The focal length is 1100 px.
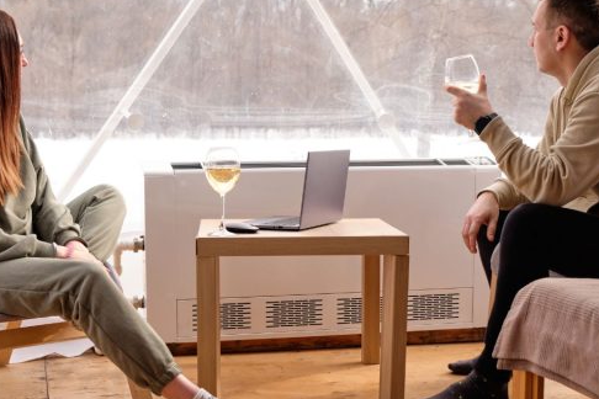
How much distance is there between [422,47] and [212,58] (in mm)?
866

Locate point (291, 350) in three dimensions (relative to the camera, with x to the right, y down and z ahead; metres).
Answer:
(-0.03, 0.54, 3.94)

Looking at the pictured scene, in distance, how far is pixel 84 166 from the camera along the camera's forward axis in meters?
4.18

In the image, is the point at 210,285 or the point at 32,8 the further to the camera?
the point at 32,8

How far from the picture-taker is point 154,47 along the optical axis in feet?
14.0

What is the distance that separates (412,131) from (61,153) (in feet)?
4.66

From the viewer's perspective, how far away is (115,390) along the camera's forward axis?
339cm

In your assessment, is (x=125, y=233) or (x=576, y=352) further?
(x=125, y=233)

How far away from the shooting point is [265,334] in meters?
3.89

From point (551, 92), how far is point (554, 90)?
0.05ft

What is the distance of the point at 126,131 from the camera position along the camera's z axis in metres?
4.26

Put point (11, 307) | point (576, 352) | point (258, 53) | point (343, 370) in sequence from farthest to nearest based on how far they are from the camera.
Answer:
point (258, 53) → point (343, 370) → point (11, 307) → point (576, 352)

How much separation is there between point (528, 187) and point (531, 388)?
60 cm

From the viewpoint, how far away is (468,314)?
404 centimetres

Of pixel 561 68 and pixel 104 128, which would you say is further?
pixel 104 128

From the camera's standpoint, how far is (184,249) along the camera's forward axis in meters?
3.78

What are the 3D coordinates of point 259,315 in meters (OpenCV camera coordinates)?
(-0.14, 0.41, 3.88)

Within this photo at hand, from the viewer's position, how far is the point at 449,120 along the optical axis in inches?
180

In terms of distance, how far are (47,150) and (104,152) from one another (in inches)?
8.5

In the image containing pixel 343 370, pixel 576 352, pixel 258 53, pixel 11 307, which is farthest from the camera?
pixel 258 53

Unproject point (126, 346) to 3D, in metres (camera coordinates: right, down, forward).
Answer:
(-0.44, 0.37, 2.78)

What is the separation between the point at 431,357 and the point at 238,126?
1230 mm

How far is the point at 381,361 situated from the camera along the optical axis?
326 cm
